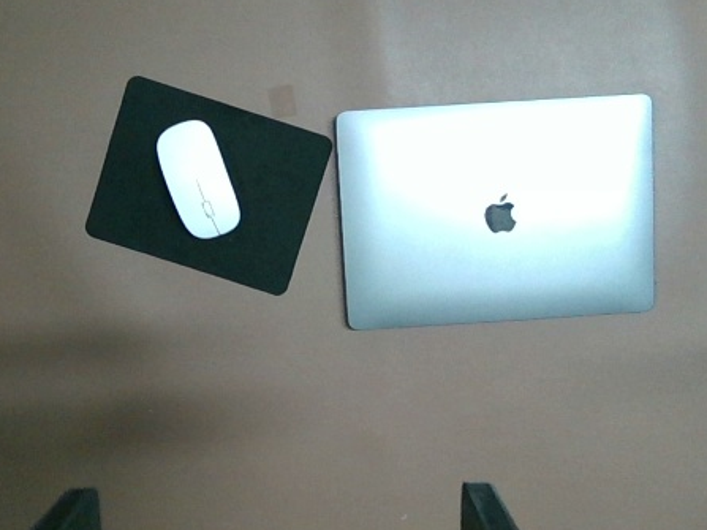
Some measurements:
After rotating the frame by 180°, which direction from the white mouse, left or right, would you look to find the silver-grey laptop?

Left

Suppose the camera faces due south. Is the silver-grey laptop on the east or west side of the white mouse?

West

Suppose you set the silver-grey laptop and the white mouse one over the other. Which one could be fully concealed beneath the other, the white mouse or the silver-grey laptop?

The white mouse

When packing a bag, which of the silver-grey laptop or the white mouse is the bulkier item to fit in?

The silver-grey laptop

